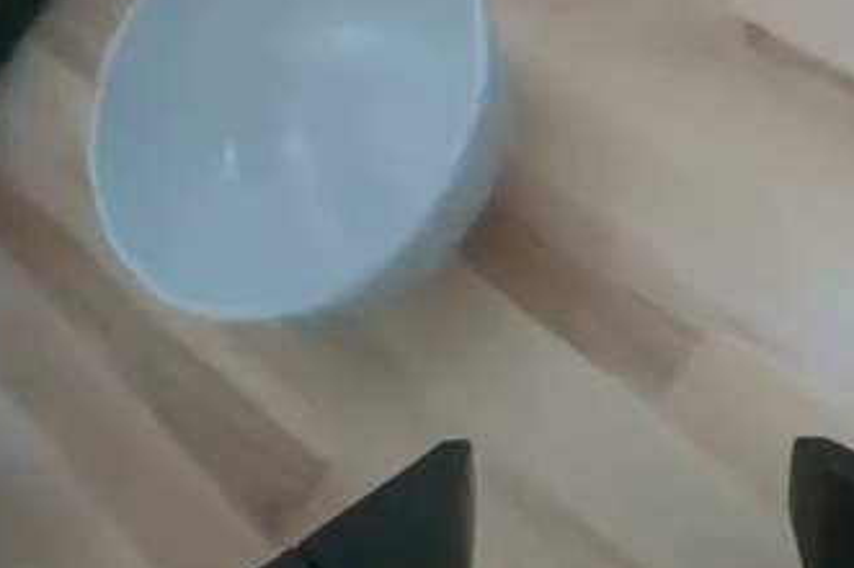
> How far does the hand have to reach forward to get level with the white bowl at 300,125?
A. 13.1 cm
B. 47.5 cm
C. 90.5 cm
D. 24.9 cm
D
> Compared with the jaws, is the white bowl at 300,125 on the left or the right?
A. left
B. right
A
